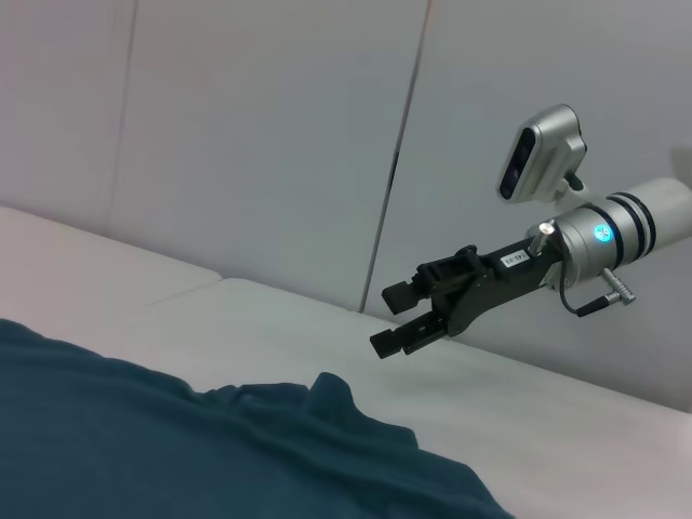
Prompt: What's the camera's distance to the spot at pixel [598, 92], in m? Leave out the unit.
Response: 0.744

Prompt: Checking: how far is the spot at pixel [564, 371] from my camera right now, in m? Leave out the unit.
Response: 0.796

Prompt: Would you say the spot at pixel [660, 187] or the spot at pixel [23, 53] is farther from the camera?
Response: spot at pixel [23, 53]

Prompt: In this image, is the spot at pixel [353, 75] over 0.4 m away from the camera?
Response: Yes.

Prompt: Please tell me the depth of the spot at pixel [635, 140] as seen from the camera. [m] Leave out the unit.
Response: 0.742

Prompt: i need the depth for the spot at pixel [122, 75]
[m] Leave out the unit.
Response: 0.912

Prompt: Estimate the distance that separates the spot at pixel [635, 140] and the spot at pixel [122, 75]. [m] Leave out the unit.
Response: 0.660

